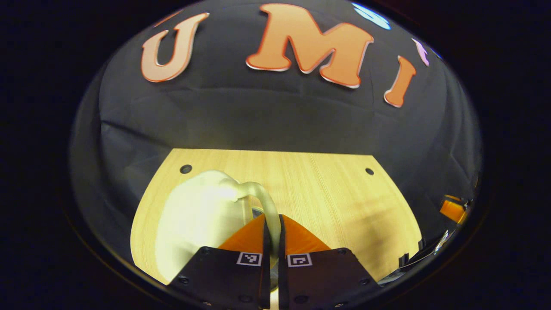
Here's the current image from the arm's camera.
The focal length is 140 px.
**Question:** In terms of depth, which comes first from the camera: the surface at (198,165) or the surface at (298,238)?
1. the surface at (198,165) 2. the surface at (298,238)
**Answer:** 2. the surface at (298,238)

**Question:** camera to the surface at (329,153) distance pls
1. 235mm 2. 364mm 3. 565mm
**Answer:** 3. 565mm

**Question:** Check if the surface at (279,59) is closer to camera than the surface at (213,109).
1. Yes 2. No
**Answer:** 1. Yes

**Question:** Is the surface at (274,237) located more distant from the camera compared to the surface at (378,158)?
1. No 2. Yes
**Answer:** 1. No

